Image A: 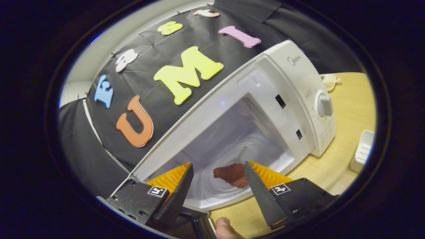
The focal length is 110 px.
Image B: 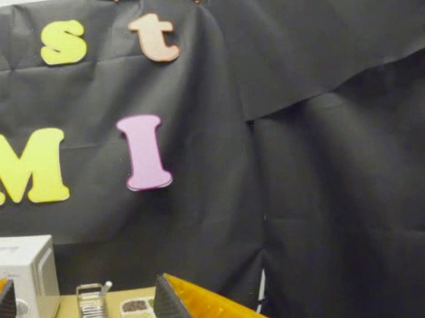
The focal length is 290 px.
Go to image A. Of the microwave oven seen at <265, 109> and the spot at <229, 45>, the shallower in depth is the microwave oven seen at <265, 109>.
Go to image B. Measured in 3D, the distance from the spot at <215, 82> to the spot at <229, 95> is 3.2 inches.
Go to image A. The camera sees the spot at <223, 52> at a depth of 19.7 inches.
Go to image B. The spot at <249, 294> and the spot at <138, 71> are 44.1 inches apart.
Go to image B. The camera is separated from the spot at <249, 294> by 43.1 inches.
